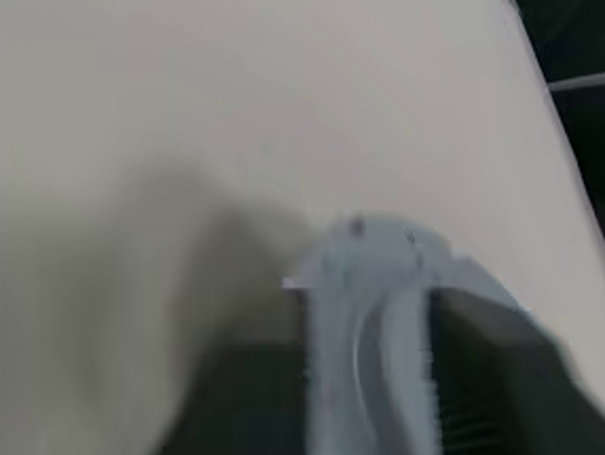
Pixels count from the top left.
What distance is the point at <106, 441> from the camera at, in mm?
approx. 140 millimeters
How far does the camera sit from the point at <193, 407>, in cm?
approx. 7.1 centimeters
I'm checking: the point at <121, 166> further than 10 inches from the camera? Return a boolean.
false
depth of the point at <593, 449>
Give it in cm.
approx. 6.9 centimeters
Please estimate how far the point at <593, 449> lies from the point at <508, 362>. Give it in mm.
approx. 12 millimeters
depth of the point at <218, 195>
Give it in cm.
approx. 20.1 centimeters
